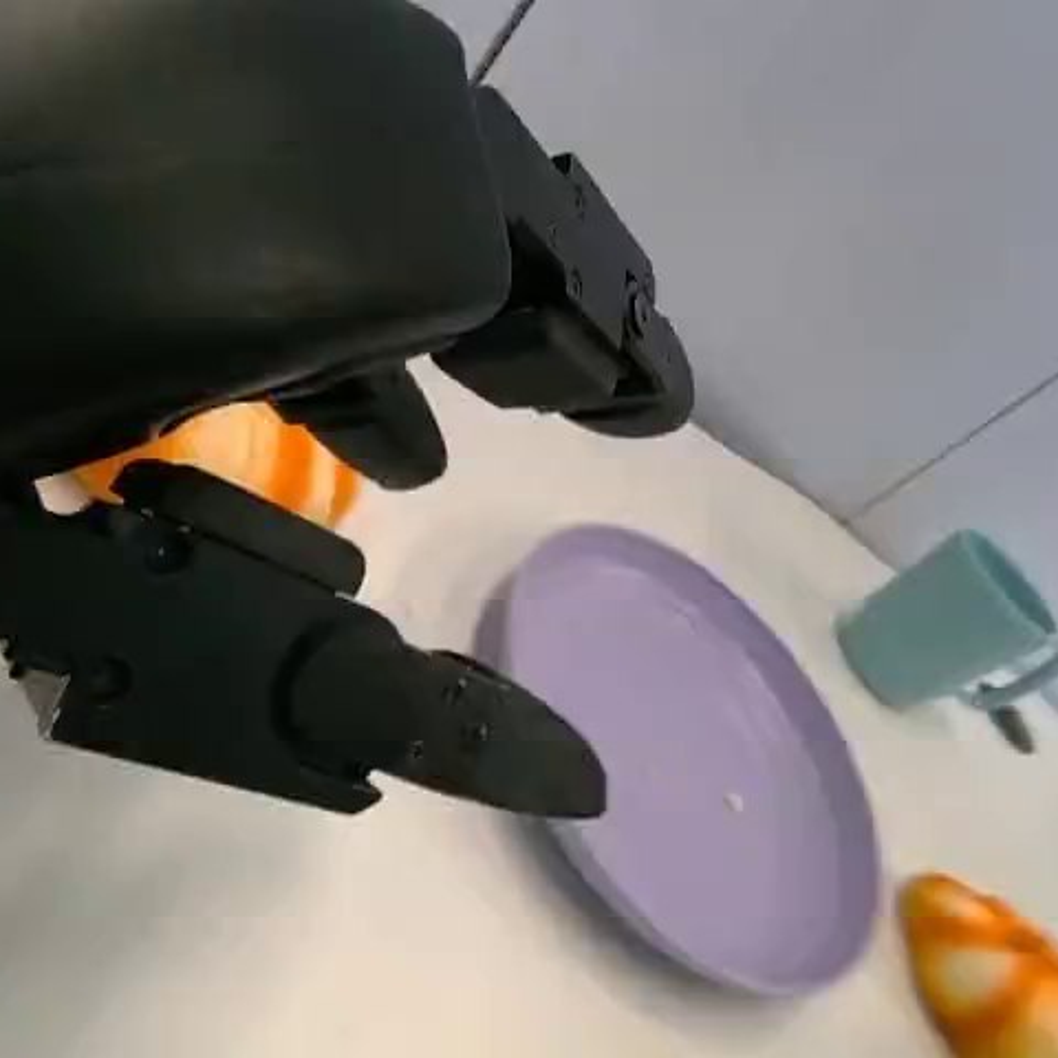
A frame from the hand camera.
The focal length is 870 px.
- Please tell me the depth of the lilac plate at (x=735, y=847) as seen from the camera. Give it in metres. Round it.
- 0.36 metres
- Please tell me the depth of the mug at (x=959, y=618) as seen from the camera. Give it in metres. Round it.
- 0.49 metres
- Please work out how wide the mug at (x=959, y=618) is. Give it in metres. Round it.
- 0.11 metres
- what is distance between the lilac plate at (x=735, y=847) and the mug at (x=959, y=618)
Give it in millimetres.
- 219 millimetres
